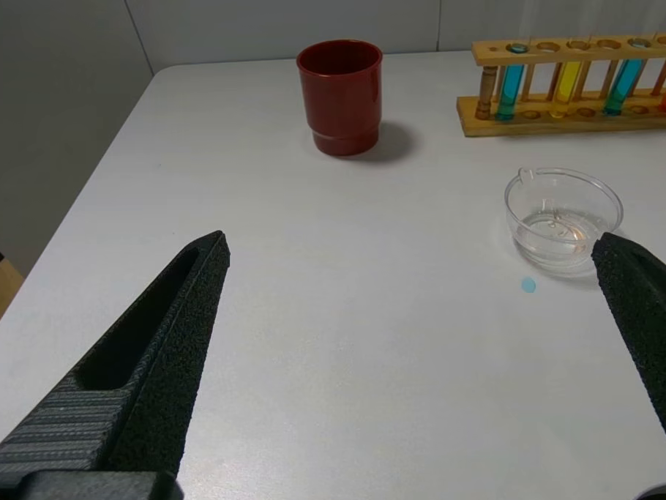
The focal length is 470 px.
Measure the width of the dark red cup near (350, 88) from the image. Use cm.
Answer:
7.3 cm
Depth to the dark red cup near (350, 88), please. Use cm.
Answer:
42.9 cm
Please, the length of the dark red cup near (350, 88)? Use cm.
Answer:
11.6 cm
